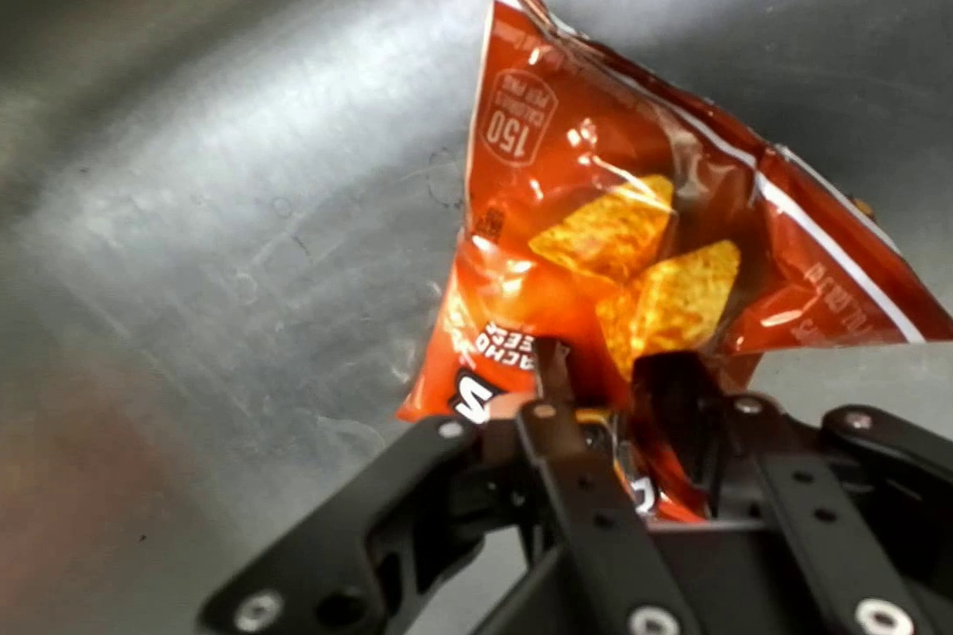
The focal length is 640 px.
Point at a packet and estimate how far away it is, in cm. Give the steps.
Location: (660, 239)
Endpoints: (466, 208), (951, 318)
Size in the image = √((951 - 466)² + (318 - 208)²) = 497 px
Actual size ≈ 11.2 cm
Distance from the camera = focal length × actual size / size in the image = 640 × 11.2 / 497 = 14.4 cm
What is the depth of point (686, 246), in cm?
13.9
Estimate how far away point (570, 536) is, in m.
0.084
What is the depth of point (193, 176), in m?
0.203
